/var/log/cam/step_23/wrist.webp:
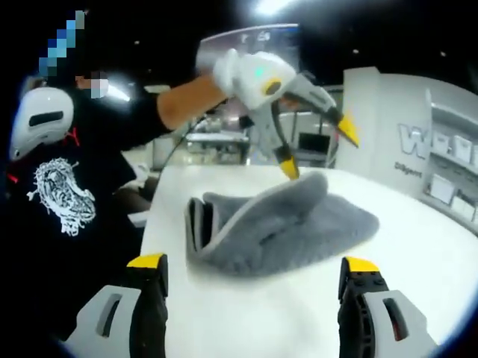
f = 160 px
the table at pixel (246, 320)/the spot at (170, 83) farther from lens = The spot at (170, 83)
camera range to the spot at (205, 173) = 0.525 m
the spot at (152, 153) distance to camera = 2.938 m
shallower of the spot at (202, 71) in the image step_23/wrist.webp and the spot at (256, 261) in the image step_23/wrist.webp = The spot at (256, 261) in the image step_23/wrist.webp
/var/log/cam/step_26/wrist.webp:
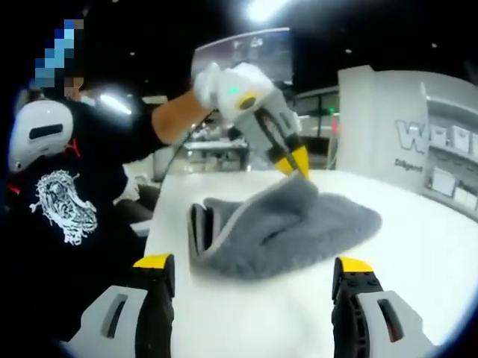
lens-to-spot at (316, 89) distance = 3.241 m
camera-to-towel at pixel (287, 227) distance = 0.218 m
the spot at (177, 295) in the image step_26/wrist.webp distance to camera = 0.115 m
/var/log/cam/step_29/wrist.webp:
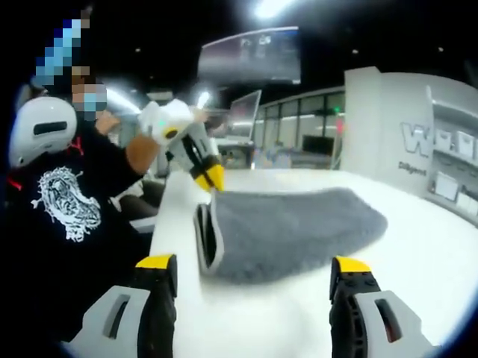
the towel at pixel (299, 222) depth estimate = 0.229 m
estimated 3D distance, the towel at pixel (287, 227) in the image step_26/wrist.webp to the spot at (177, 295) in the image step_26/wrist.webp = 0.169 m
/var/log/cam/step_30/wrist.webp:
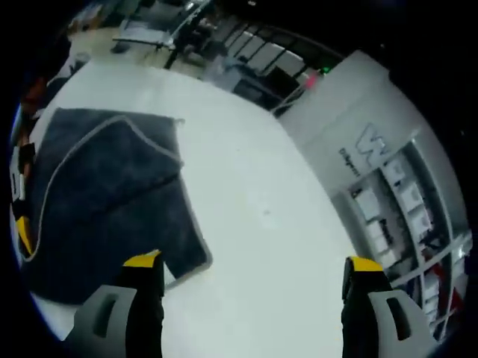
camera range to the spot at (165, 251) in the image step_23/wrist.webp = 0.164 m
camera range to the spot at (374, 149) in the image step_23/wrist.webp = 1.890 m
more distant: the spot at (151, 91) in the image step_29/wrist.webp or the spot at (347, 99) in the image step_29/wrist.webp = The spot at (151, 91) in the image step_29/wrist.webp
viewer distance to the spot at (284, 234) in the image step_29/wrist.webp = 0.205 m
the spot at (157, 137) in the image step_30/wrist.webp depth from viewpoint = 0.278 m
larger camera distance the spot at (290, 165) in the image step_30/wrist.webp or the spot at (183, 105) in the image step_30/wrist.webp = The spot at (290, 165) in the image step_30/wrist.webp
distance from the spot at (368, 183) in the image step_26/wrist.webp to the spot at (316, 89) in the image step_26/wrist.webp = 3.709 m
